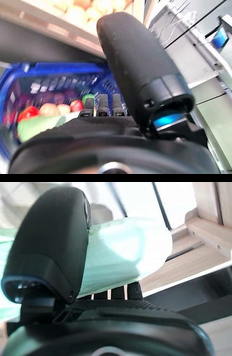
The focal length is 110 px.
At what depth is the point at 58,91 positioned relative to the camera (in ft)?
1.405

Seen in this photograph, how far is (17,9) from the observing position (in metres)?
0.237

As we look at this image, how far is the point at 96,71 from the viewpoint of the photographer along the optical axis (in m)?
0.424

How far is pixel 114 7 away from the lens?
1.341ft

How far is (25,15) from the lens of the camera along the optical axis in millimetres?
254

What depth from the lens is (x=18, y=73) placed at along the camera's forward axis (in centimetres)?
28.0

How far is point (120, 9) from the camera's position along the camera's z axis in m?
0.422
